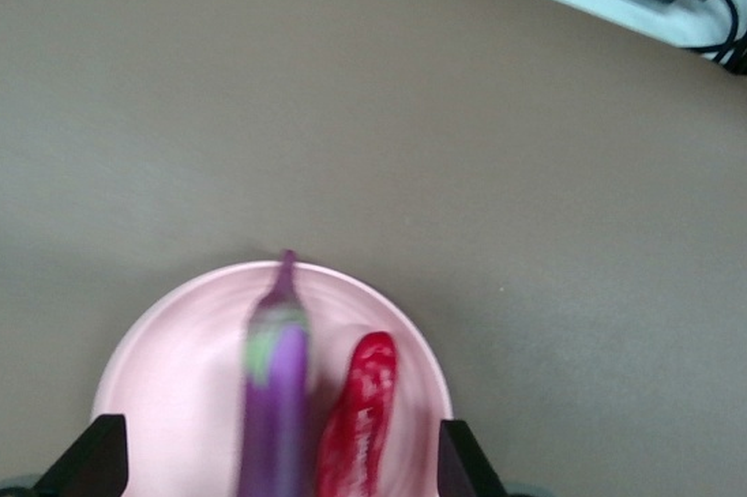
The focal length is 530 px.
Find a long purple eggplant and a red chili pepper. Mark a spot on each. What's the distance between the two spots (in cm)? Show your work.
Long purple eggplant: at (274, 440), depth ≈ 26.5 cm
Red chili pepper: at (355, 448), depth ≈ 27.7 cm
Difference in the image plane ≈ 4.2 cm
Depth difference = 27.7 − 26.5 = 1.2 cm
Straight-line distance = √(difference in the image plane² + depth difference²) = √(4.2² + 1.2²) = 4.4 cm
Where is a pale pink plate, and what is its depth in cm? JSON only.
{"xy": [171, 379], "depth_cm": 30.9}
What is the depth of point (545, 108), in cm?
33.3
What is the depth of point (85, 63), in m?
0.32
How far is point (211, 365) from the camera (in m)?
0.31
